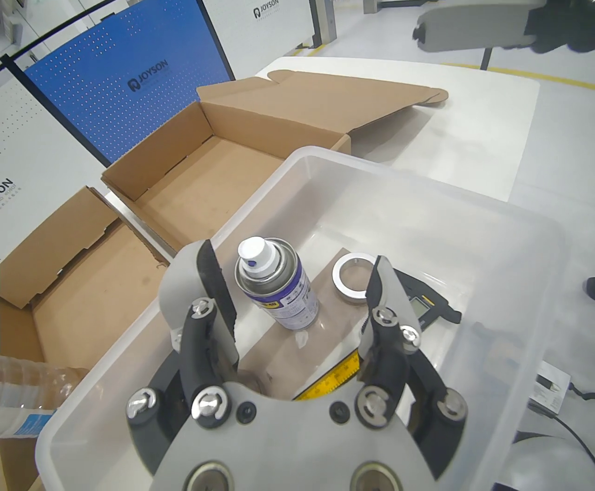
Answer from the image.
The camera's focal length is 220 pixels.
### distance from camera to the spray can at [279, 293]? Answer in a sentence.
The spray can at [279, 293] lies at roughly 14 cm from the camera.

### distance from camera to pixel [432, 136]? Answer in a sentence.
Pixel [432, 136] lies at roughly 31 cm from the camera.

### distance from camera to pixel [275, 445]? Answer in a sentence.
Pixel [275, 445] lies at roughly 5 cm from the camera.

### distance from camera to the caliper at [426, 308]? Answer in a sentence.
The caliper at [426, 308] lies at roughly 18 cm from the camera.

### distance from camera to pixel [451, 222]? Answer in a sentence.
Pixel [451, 222] lies at roughly 16 cm from the camera.

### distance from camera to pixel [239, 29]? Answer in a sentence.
Pixel [239, 29] lies at roughly 201 cm from the camera.

